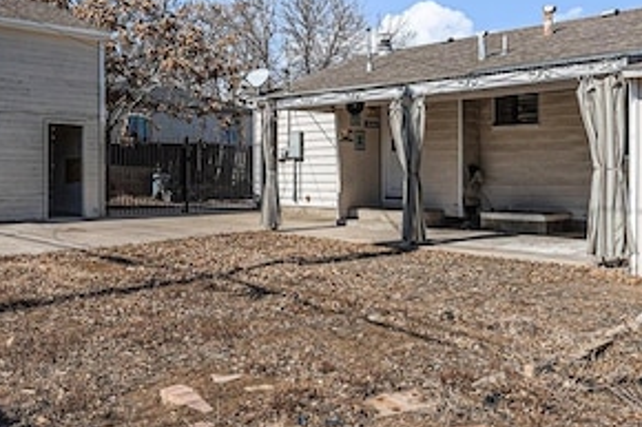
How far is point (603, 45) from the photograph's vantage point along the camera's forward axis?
9.95 m

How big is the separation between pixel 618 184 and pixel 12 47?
38.6 ft

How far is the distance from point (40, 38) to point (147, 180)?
6672mm

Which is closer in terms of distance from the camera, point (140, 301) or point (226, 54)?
point (140, 301)

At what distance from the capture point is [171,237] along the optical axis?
11035 mm

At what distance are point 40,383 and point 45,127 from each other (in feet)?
36.6

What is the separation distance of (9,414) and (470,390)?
254 cm

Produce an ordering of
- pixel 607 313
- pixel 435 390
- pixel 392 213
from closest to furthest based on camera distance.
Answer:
pixel 435 390, pixel 607 313, pixel 392 213

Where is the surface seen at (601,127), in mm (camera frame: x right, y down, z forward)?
(3427, -1088, 8084)

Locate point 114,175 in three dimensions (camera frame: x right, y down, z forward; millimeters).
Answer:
(-6149, -1164, 19112)

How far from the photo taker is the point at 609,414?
3.59 m

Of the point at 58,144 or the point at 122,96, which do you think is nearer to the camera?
the point at 58,144

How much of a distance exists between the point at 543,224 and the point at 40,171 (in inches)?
402

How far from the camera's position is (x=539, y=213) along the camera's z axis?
38.9 feet

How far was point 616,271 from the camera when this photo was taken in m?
7.95

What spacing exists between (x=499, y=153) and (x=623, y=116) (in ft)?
15.3

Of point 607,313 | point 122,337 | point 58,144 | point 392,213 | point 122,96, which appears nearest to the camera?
point 122,337

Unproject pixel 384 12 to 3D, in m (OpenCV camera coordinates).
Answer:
(3.06, -9.94, 31.36)

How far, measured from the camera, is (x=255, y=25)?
28.8 m

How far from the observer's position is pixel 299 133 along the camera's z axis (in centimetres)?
1408

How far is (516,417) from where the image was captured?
3.53 m

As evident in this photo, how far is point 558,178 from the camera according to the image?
11775 millimetres

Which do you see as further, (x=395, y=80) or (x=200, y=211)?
(x=200, y=211)
